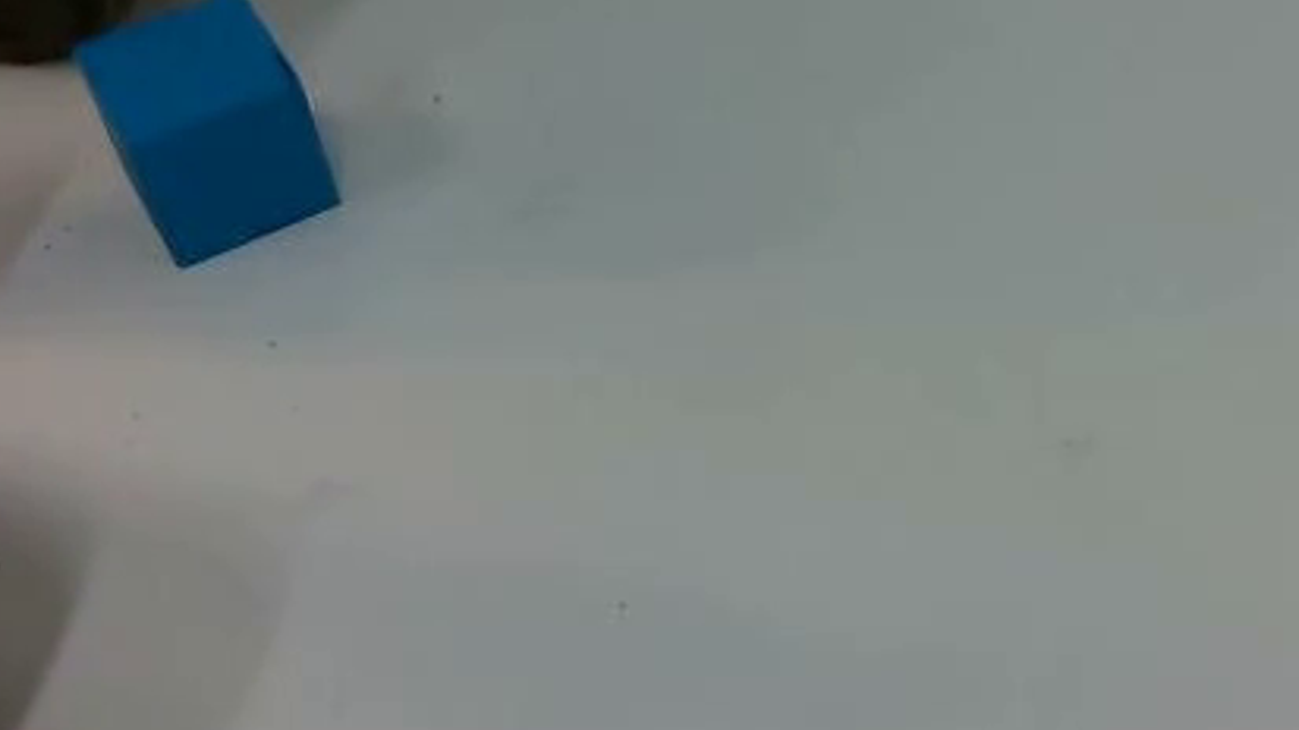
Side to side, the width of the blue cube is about 0.051 m.
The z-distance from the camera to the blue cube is 0.521 m.
